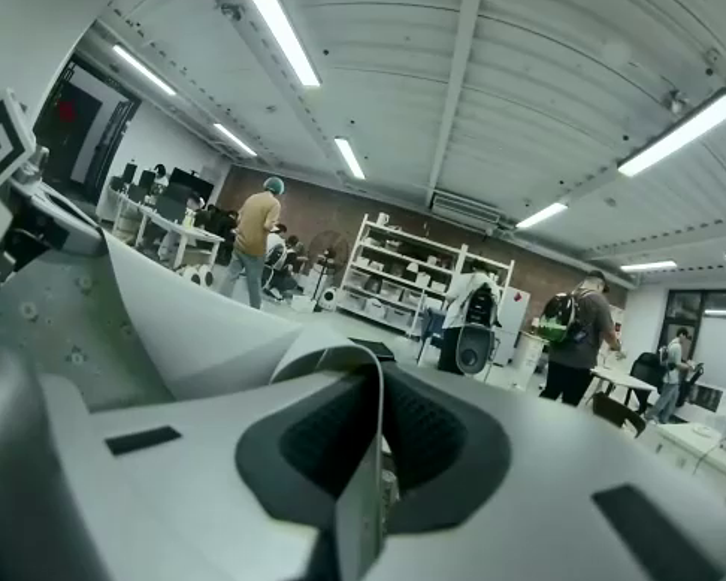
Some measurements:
camera range gap the spot at [303, 269] over the spot at [416, 278] (feet) = 3
nearer item, the spot at [462, 220] vs the spot at [441, 108] = spot at [441, 108]
depth at the spot at [341, 314] (feet) = 14
the spot at [248, 172] or the spot at [523, 265] in front = spot at [523, 265]
the spot at [462, 220] / the spot at [341, 314] distance (feet) = 10
